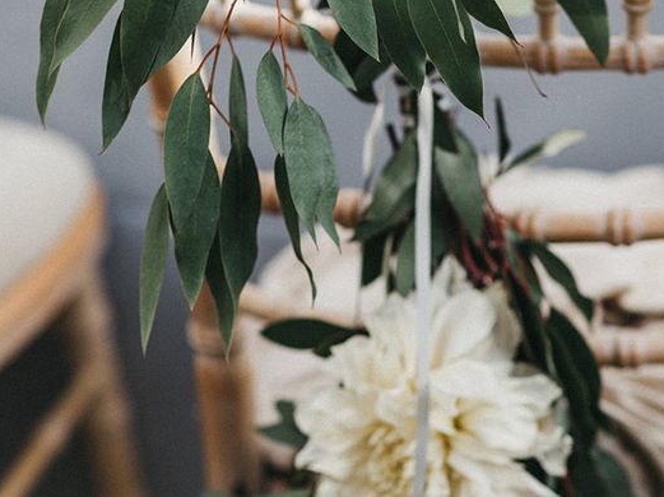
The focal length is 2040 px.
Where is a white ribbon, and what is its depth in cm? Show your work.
Pixel: (422, 284)
Edges: (422, 495), (426, 78)
Apparent size = sqrt((426 - 422)**2 + (495 - 78)**2) = 417 px
Physical size ~ 23.4 cm
Distance from the camera = focal length * physical size / apparent size = 2040 * 23.4 / 417 = 114.5 cm
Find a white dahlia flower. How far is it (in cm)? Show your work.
Pixel: (459, 404)
Edges: (298, 427), (553, 384)
Apparent size = sqrt((553 - 298)**2 + (427 - 384)**2) = 259 px
Physical size ~ 14.8 cm
Distance from the camera = focal length * physical size / apparent size = 2040 * 14.8 / 259 = 116.6 cm
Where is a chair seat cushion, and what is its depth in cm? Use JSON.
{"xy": [645, 284], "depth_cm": 148.6}
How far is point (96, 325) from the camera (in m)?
1.92
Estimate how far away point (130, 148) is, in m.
1.94
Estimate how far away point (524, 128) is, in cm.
180.5
